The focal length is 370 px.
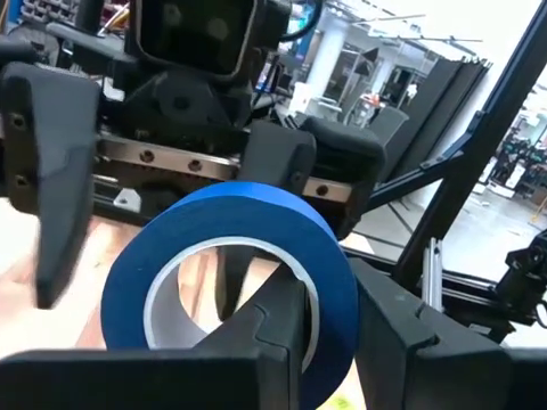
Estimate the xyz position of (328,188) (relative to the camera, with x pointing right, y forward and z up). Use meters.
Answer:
(0.026, 0.174, 0.008)

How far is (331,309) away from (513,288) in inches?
27.54

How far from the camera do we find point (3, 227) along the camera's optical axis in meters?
0.406

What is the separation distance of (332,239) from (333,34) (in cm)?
439.5

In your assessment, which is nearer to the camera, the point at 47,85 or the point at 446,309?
the point at 47,85

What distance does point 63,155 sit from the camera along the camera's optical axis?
0.421 feet

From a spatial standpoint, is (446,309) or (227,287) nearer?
(227,287)

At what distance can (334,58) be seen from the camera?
404.5 cm

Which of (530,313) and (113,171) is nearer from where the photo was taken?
(113,171)

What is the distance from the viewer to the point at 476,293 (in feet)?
2.130

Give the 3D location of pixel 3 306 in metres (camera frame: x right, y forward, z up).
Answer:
(-0.227, 0.319, -0.086)

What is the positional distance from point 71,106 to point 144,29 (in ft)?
0.147

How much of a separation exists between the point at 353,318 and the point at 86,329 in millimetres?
311

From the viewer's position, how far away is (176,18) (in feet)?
0.492

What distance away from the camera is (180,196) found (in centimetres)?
17.5

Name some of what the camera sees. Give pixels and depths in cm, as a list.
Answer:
- roll (228, 284): 13.2 cm

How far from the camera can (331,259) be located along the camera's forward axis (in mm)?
86

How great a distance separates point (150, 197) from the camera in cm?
17.3
